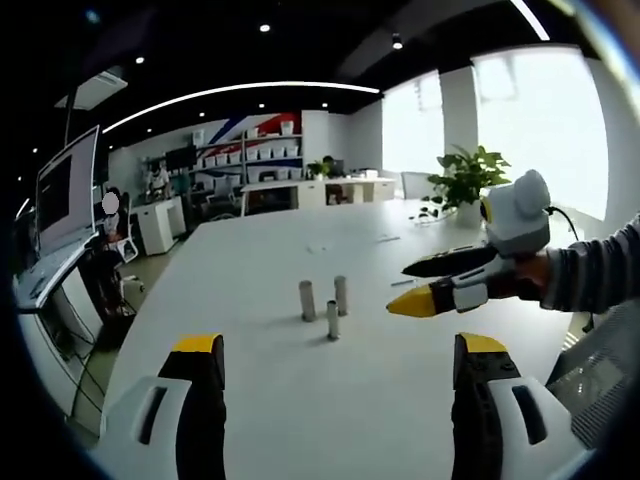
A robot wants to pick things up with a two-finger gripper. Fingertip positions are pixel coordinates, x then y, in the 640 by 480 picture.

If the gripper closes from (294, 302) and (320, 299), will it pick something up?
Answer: Yes

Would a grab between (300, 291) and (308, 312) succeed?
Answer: Yes

